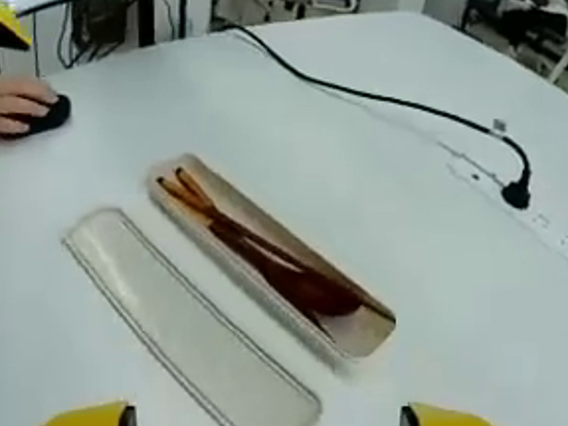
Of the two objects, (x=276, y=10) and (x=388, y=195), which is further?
(x=276, y=10)

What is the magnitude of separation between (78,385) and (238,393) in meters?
0.102

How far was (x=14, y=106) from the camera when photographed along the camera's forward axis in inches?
15.06

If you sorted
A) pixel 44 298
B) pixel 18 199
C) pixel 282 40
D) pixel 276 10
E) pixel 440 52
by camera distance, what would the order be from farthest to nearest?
pixel 276 10, pixel 440 52, pixel 282 40, pixel 18 199, pixel 44 298

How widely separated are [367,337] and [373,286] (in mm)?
65

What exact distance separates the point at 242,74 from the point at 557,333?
0.489 metres

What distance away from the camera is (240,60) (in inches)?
23.14

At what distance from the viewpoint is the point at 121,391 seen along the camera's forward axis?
228 mm

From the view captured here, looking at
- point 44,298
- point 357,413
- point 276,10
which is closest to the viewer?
point 357,413

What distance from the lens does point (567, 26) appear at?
119.63 inches

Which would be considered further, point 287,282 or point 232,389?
point 287,282

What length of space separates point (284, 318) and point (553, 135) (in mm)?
583

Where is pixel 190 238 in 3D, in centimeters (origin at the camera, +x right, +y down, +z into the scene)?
(-7.3, 2.0, 32.6)

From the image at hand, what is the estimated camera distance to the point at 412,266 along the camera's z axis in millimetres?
337

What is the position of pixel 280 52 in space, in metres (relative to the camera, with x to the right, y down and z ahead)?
(-0.004, -0.253, 0.627)

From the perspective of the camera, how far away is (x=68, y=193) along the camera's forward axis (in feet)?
1.132

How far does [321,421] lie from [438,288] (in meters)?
0.152

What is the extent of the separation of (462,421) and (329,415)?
16.6cm

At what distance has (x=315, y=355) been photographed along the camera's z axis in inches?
10.52

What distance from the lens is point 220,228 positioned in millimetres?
324

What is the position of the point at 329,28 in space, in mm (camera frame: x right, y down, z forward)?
(92, -358, 758)

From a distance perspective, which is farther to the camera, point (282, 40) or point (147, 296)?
point (282, 40)

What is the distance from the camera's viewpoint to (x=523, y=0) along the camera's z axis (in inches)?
131.42
